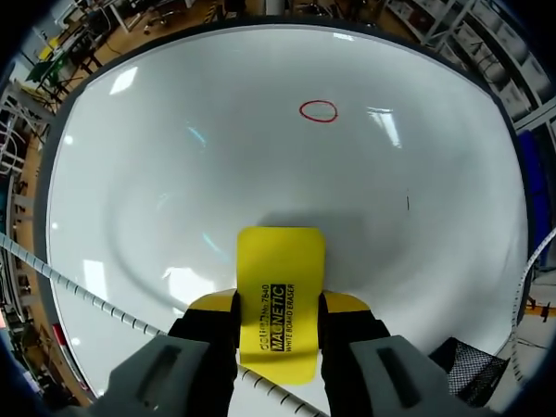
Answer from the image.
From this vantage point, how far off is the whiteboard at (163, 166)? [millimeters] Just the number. 138
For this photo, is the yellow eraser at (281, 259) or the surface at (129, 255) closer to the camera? yellow eraser at (281, 259)
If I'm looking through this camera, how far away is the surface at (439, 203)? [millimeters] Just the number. 138
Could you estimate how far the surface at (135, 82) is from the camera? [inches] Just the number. 6.1
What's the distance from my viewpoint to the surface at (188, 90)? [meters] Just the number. 0.150
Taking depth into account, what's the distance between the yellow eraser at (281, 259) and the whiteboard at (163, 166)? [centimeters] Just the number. 12.0
